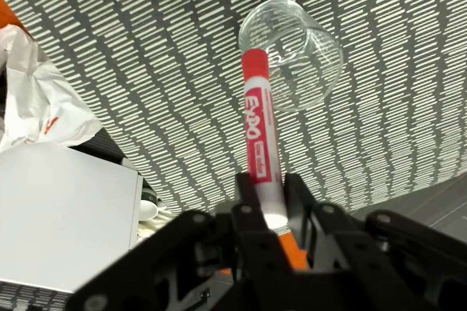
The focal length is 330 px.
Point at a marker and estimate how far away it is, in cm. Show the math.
Position in the image: (263, 158)
Edge pixels: (246, 140), (276, 137)
Apparent span = √((276 − 246)² + (140 − 137)²) = 30 px
Actual span ≈ 1.7 cm
Distance from the camera = focal length × actual span ÷ apparent span = 330 × 1.7 ÷ 30 = 18.7 cm
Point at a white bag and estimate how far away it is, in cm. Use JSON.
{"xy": [48, 116], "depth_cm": 82.8}
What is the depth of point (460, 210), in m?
1.52
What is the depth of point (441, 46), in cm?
38.7
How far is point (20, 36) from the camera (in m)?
0.82
